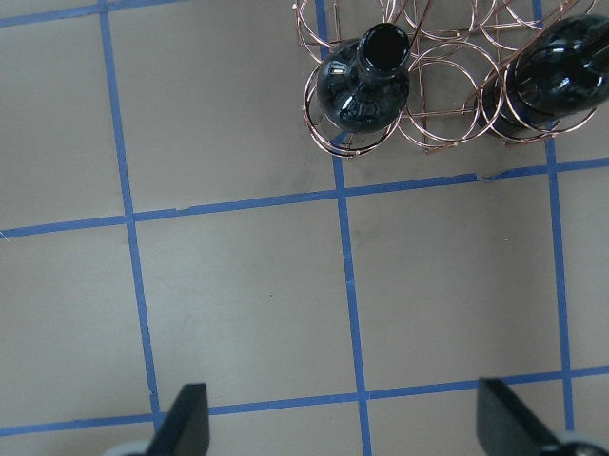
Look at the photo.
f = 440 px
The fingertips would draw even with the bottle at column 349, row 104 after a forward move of 17.4 centimeters.
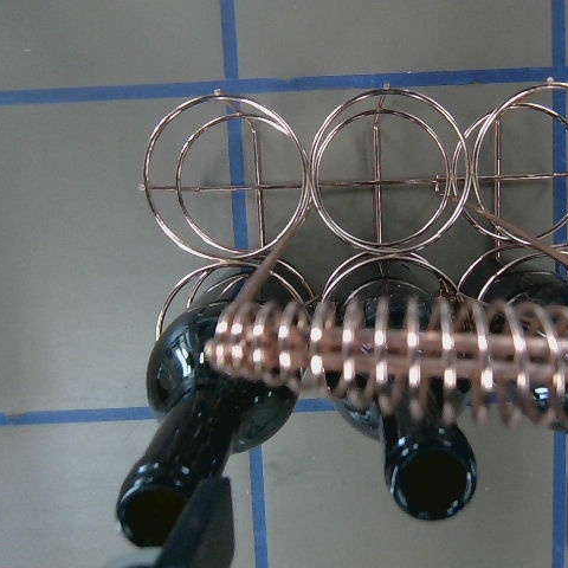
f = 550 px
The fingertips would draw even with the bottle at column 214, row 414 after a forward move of 3.3 centimeters.
